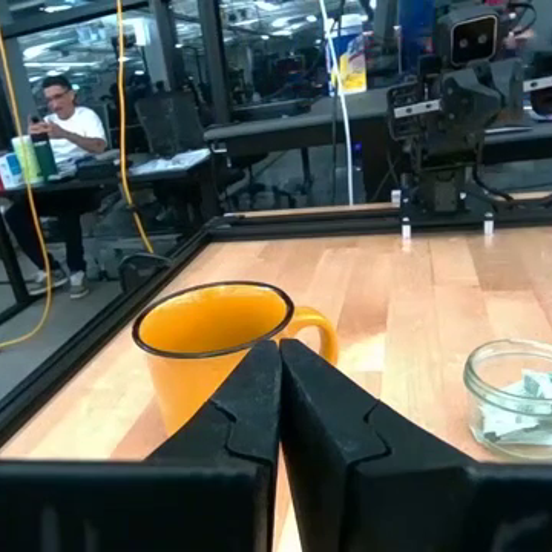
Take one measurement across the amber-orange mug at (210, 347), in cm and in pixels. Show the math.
Real size: about 12.1 cm
Edge pixels: (150, 373), (305, 307)
Size in the image = sqrt((305 - 150)^2 + (373 - 307)^2) = 168 px
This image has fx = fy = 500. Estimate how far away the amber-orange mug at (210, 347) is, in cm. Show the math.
Distance from the camera = focal length * real size / size in the image = 500 * 12.1 / 168 = 36.0 cm
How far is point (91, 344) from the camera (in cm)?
53.1
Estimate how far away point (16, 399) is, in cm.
44.3
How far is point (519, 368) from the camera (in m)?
0.339
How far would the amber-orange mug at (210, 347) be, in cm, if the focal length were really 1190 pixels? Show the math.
Distance from the camera = focal length * real size / size in the image = 1190 * 12.1 / 168 = 85.7 cm
